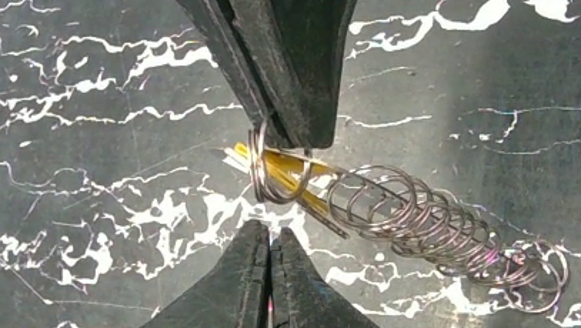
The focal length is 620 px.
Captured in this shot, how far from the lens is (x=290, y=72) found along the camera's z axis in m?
0.134

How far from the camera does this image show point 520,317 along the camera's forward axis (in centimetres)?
25.8

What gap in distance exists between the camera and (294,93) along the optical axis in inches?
5.39

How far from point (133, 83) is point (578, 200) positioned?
26.8 centimetres

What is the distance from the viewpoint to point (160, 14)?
1.311 ft

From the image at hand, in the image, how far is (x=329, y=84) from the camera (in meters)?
0.149

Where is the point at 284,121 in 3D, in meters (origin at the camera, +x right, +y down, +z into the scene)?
(-0.001, -0.010, 0.144)

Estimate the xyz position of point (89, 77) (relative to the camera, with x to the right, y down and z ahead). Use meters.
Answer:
(-0.136, -0.059, 0.414)

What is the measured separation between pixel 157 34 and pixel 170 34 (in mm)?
11

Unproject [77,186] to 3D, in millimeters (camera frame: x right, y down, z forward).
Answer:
(-136, 14, 392)

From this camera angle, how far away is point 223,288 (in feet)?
0.326

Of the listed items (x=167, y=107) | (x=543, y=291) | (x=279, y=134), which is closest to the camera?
(x=279, y=134)

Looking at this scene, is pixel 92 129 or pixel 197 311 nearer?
pixel 197 311

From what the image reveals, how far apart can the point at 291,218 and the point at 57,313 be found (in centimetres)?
16.4

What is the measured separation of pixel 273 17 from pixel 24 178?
342 millimetres

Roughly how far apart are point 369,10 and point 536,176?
0.408 ft

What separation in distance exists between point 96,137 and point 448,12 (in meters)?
0.230

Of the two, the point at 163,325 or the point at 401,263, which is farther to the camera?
the point at 401,263

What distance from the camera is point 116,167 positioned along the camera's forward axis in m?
0.380

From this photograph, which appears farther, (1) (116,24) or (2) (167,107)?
(1) (116,24)

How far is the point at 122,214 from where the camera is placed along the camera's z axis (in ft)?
1.209

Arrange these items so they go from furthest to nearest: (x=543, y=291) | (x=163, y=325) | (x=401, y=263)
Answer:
(x=401, y=263), (x=543, y=291), (x=163, y=325)

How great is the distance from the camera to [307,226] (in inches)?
12.26
